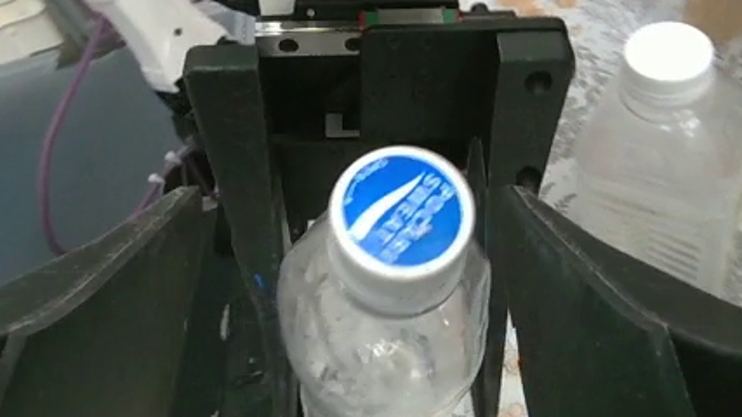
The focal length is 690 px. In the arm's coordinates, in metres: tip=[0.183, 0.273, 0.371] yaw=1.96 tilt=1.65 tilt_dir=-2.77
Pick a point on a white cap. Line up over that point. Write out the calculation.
White cap: pixel (400, 205)
Where the gripper would land: (350, 201)
Offset right in the picture ≈ 0.012 m
Offset up in the picture ≈ -0.007 m
Picture right, in the arm's axes = (cos(yaw), sin(yaw)) = (cos(1.96), sin(1.96)) = (-0.379, 0.925)
Picture up, in the arm's axes = (-sin(yaw), cos(yaw)) = (-0.925, -0.379)
Move = offset right × picture right + offset up × picture up = 0.012 × (-0.379, 0.925) + (-0.007) × (-0.925, -0.379) = (0.002, 0.014) m
Goal = tip + move = (0.183, 0.273) + (0.002, 0.014) = (0.185, 0.287) m
Distance to move = √(0.002² + 0.014²) = 0.014 m
Lined up before the move (within 0.02 m)? 0.014 < 0.02, so yes
